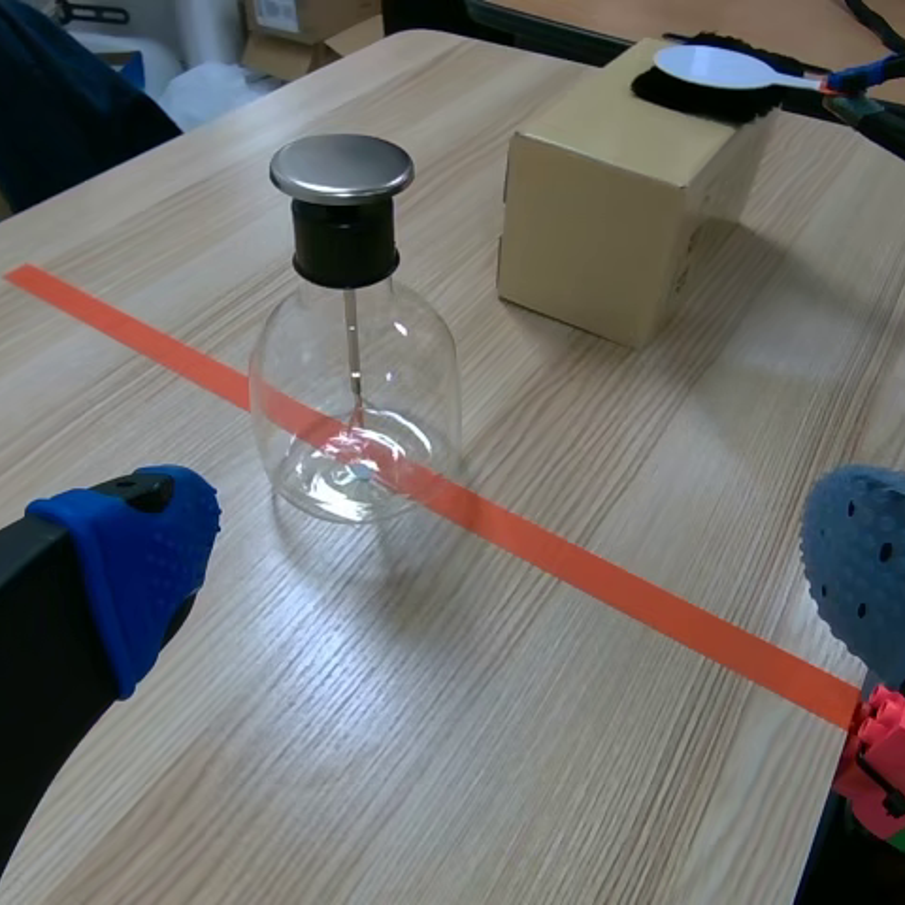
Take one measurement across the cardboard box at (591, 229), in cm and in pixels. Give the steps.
True size ≈ 12.8 cm
Endpoints: (540, 312), (667, 109)
Size in pixels = √((667 − 540)² + (312 − 109)²) = 239 px
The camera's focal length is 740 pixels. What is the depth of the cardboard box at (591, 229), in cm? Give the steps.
Depth = focal length × true size / size in pixels = 740 × 12.8 / 239 = 39.6 cm
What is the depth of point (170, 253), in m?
0.489
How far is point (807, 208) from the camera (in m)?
0.539
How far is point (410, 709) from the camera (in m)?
0.286
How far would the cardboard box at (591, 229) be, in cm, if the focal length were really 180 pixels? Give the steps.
Depth = focal length × true size / size in pixels = 180 × 12.8 / 239 = 9.6 cm
